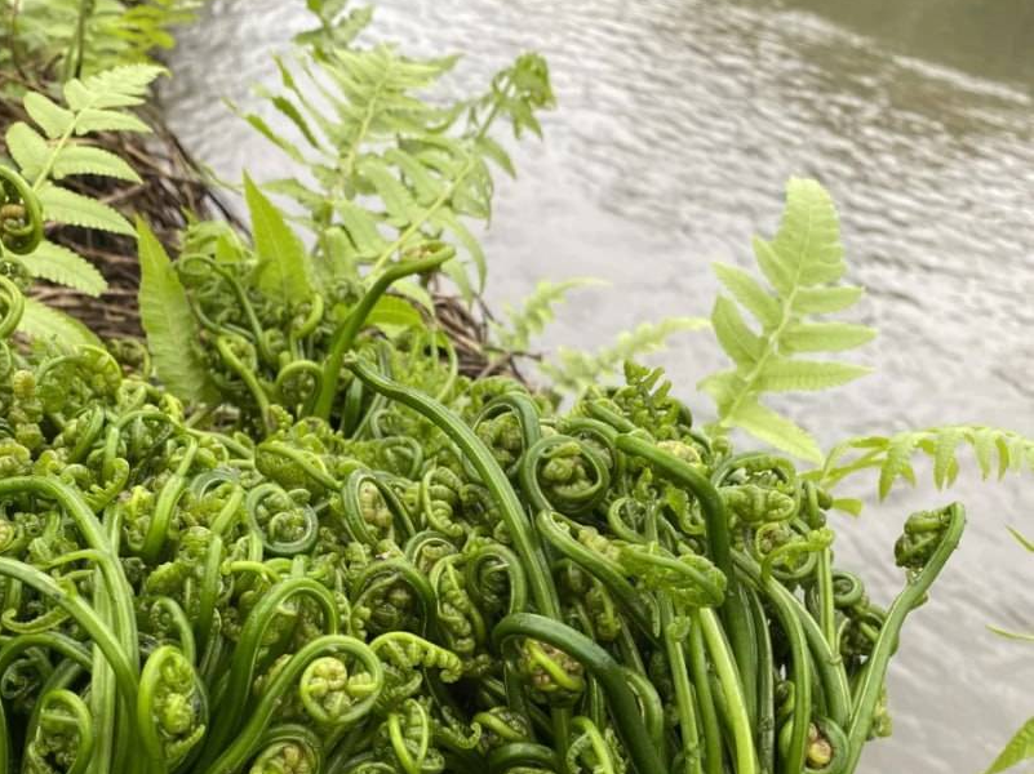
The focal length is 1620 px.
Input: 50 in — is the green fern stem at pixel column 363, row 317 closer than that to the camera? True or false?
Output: True.
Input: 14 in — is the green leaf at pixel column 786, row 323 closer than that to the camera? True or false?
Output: False.
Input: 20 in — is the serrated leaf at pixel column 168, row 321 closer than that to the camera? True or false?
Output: False.
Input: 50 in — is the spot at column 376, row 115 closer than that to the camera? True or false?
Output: True.
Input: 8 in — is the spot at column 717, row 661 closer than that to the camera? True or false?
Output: False.
